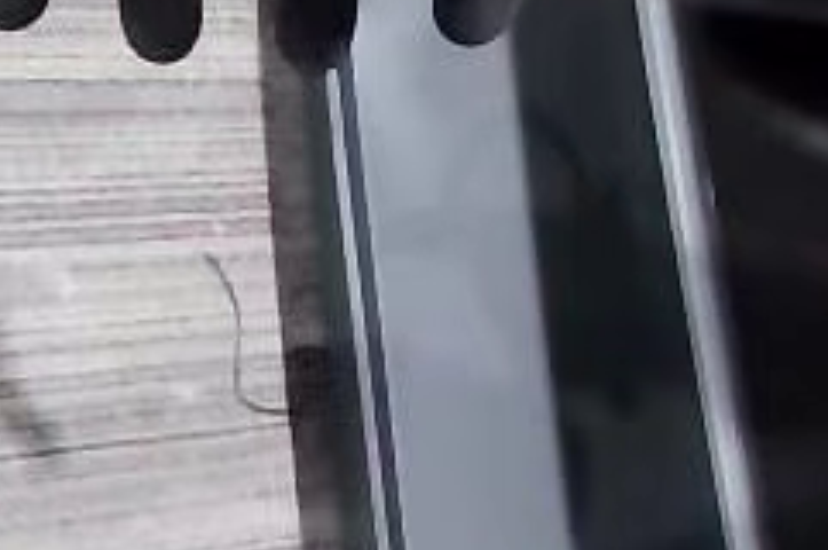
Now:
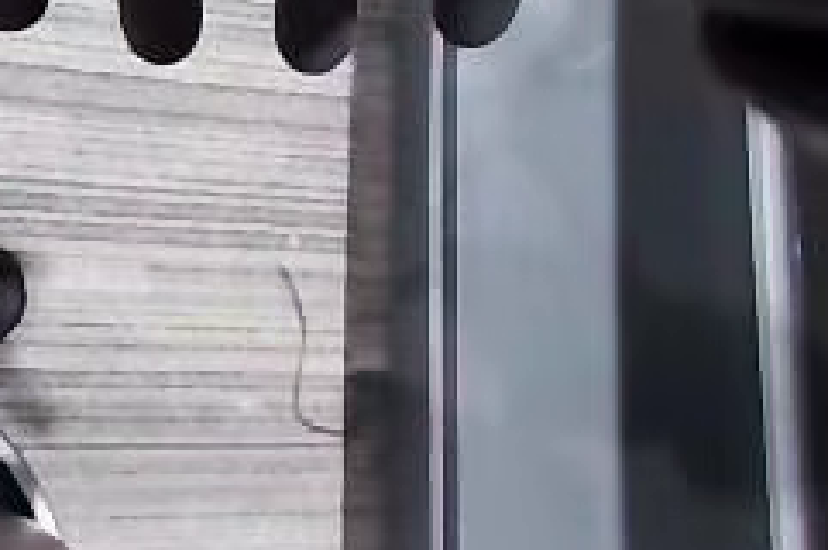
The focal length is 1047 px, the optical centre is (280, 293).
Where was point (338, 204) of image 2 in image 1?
[258, 185]
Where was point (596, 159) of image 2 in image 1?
[499, 111]
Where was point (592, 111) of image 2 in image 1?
[491, 64]
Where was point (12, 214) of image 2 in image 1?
out of view
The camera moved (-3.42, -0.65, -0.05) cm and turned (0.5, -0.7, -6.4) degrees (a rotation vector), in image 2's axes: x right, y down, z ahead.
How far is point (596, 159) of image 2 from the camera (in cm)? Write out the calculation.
Same point in image 1: (499, 111)
Lens distortion: small
Corrected for the turn = (499, 111) rotated by (-0.5, 0.7, 6.4) degrees = (531, 146)
Disparity in x = 531 - 596 = -65 px
Pixels from centre = 531 - 280 = 251 px
Depth = (focal length · move right - pixels from centre · move ahead) / disparity = (1047 · (-3.42) - 251 · (-0.05)) / (-65) = (-3580.74 - (-12.55)) / (-65) = -3568.19 / (-65) = 54.9 cm
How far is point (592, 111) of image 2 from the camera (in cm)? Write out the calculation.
Same point in image 1: (491, 64)
Lens distortion: small
Corrected for the turn = (491, 64) rotated by (-0.5, 0.7, 6.4) degrees = (528, 99)
Disparity in x = 528 - 592 = -64 px
Pixels from centre = 528 - 280 = 248 px
Depth = (focal length · move right - pixels from centre · move ahead) / disparity = (1047 · (-3.42) - 248 · (-0.05)) / (-64) = (-3580.74 - (-12.4)) / (-64) = -3568.34 / (-64) = 55.8 cm
